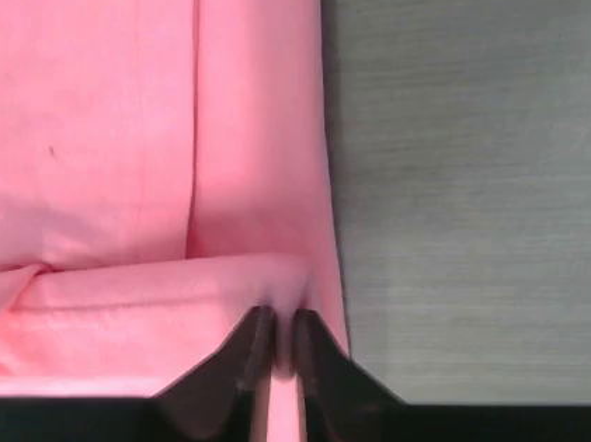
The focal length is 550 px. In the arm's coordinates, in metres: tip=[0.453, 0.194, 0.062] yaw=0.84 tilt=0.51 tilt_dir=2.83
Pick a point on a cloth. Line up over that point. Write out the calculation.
Cloth: pixel (84, 160)
Spot straight below the gripper: (281, 318)
Offset right in the picture ≈ -0.072 m
Offset up in the picture ≈ 0.032 m
Picture right, in the arm's axes = (cos(yaw), sin(yaw)) = (cos(0.84), sin(0.84)) = (0.667, 0.745)
Picture up, in the arm's axes = (-sin(yaw), cos(yaw)) = (-0.745, 0.667)
Move = offset right * picture right + offset up * picture up = -0.072 * (0.667, 0.745) + 0.032 * (-0.745, 0.667) = (-0.072, -0.032) m
New position = tip + move = (0.453, 0.194) + (-0.072, -0.032) = (0.381, 0.162) m
Distance to move = sqrt((-0.072)^2 + (-0.032)^2) = 0.079 m
Lined up before the move (within 0.02 m)? 0.079 >= 0.02, so no
